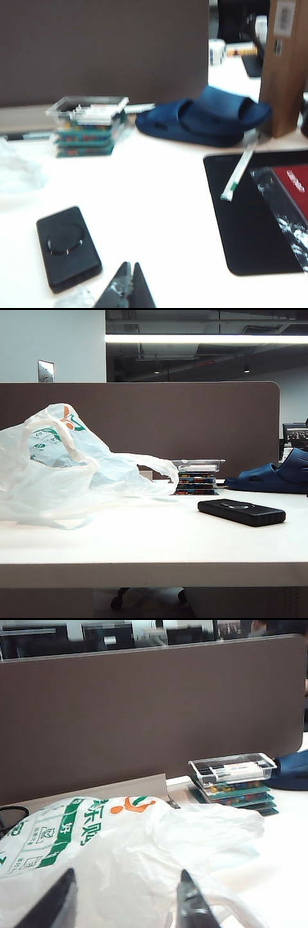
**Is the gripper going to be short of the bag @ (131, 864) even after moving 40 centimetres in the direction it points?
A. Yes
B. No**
B.

